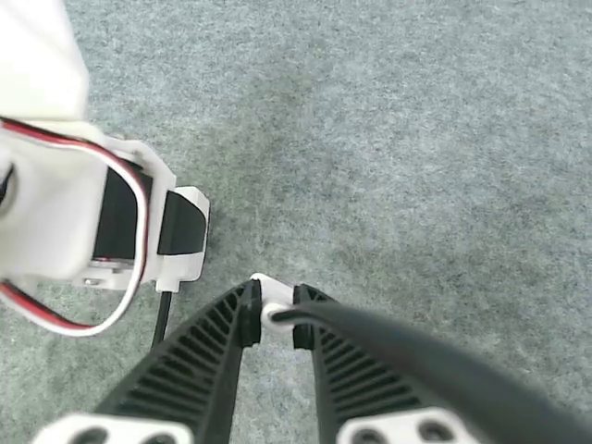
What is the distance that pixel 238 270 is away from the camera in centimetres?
23.6

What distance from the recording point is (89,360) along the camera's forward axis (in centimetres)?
22.5

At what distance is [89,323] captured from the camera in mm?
233

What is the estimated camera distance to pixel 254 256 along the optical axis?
23.8cm

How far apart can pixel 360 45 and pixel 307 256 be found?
15.5 cm

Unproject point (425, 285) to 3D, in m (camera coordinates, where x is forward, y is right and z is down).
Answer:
(0.226, 0.072, 0.036)

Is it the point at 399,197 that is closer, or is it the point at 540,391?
the point at 540,391

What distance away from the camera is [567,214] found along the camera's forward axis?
235mm

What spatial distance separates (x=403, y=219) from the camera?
0.24 metres

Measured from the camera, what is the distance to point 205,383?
9.3 centimetres

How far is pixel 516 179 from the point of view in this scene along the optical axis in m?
0.24

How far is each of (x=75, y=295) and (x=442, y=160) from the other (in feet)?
0.74

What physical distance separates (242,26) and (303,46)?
0.159 feet

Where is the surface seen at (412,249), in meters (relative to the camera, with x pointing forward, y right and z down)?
(0.234, 0.067, 0.017)

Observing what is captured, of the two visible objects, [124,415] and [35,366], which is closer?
[124,415]

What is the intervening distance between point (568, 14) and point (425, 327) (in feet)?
0.78

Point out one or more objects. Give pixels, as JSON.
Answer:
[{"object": "small white plug", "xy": [266, 316]}]
